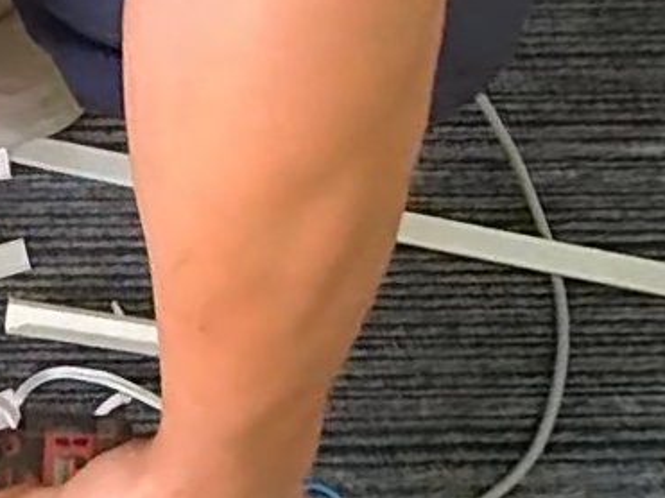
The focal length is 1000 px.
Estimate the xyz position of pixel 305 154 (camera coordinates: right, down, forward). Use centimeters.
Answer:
(-0.7, -2.1, 22.1)

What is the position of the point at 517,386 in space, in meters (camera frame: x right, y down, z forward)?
(0.107, 0.081, 0.628)

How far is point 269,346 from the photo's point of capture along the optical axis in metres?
0.285

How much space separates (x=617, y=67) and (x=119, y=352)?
0.386m

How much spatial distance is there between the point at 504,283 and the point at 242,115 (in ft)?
1.473

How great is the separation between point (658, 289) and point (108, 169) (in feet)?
1.148

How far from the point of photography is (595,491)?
24.27 inches

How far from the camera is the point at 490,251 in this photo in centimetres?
65.0

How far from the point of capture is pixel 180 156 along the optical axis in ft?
0.775

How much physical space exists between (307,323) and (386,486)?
0.346 metres

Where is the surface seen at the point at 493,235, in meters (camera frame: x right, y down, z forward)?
(0.098, -0.010, 0.650)

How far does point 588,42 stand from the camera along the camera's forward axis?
0.709 meters

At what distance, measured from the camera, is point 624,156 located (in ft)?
2.249

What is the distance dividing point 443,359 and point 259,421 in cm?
31.9

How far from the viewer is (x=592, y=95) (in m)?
0.698

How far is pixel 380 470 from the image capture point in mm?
604

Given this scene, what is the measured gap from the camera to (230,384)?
30.3 cm

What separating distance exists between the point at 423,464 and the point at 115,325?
199 millimetres
